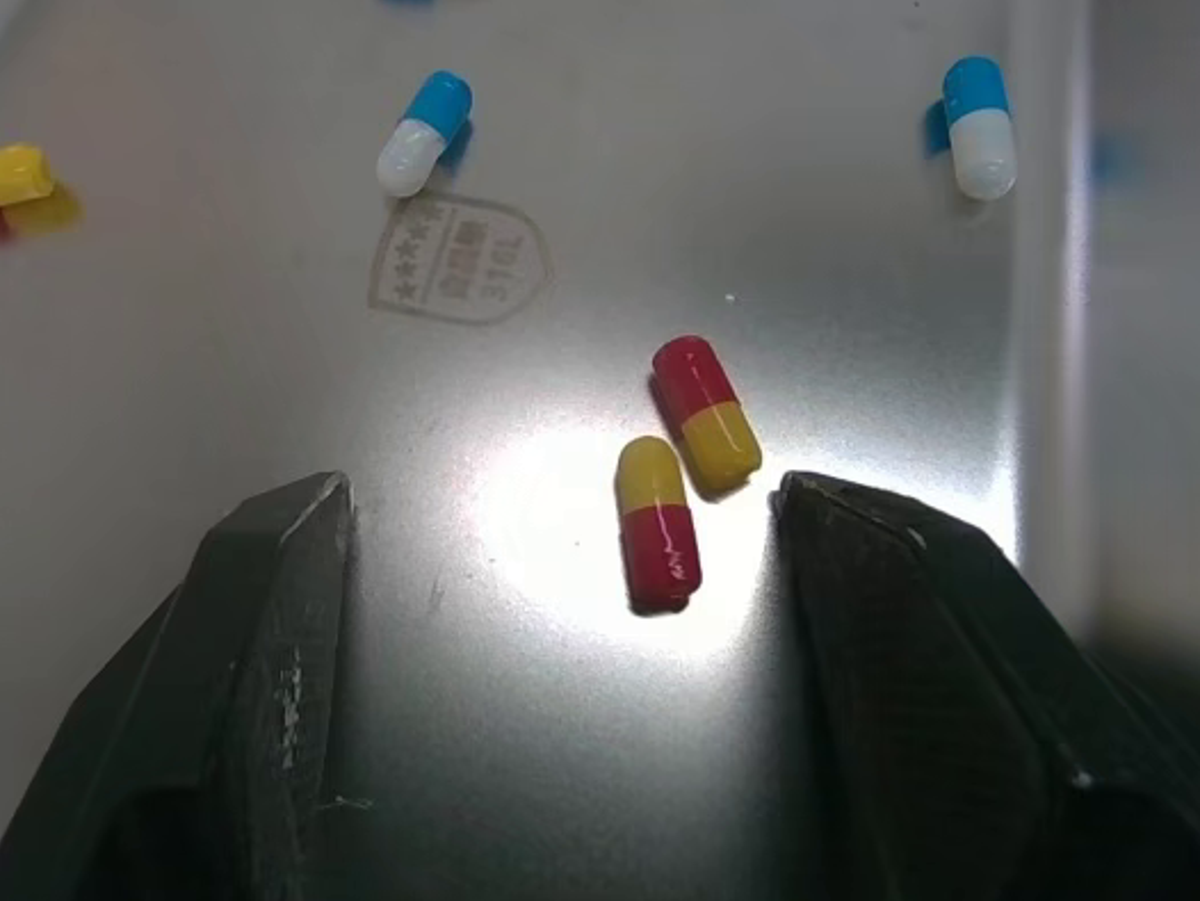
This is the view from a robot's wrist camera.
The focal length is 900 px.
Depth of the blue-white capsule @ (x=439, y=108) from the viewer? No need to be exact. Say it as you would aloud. Twelve centimetres
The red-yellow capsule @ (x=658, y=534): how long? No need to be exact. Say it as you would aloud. Two centimetres
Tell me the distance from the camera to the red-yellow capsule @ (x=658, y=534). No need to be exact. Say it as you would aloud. Ten centimetres
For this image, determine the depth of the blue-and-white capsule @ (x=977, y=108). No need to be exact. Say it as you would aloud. Twelve centimetres
